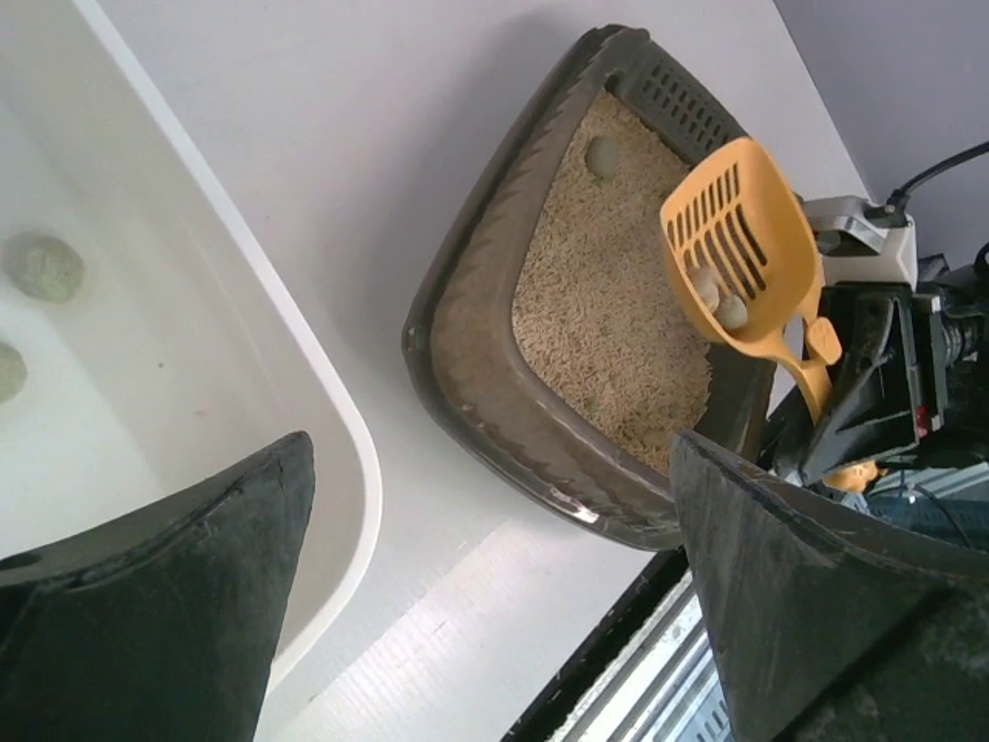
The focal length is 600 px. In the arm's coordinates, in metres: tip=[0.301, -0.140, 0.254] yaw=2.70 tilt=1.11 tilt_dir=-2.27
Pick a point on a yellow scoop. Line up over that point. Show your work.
Yellow scoop: at (733, 217)
Where the gripper would land: (340, 462)
Error right in the image: about 0.221 m
Error up in the image: about 0.148 m
Image right, in the arm's axes = (cos(yaw), sin(yaw)) = (cos(2.70), sin(2.70)) = (-0.904, 0.427)
Image up, in the arm's axes = (-sin(yaw), cos(yaw)) = (-0.427, -0.904)
Move = error right * image right + error up * image up = 0.221 * (-0.904, 0.427) + 0.148 * (-0.427, -0.904) = (-0.263, -0.039) m
Target = tip + move = (0.301, -0.140) + (-0.263, -0.039) = (0.038, -0.179) m
Distance to move = sqrt((-0.263)^2 + (-0.039)^2) = 0.266 m
Lined up to begin with (within 0.02 m)? 0.266 >= 0.02, so no
